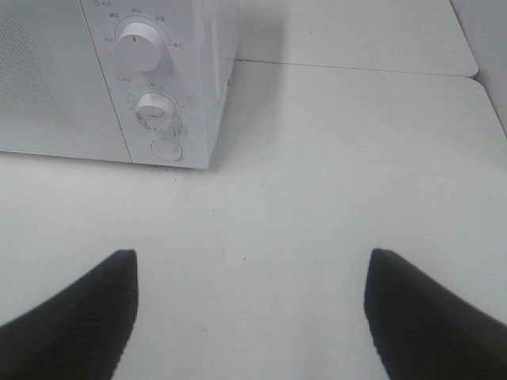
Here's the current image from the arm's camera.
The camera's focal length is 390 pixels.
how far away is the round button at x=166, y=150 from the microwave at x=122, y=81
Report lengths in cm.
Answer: 9.8 cm
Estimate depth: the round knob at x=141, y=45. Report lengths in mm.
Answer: 328 mm
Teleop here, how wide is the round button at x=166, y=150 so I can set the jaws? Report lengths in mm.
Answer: 34 mm
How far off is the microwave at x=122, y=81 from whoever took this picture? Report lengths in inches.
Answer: 15.0 in
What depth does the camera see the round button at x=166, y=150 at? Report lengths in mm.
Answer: 452 mm
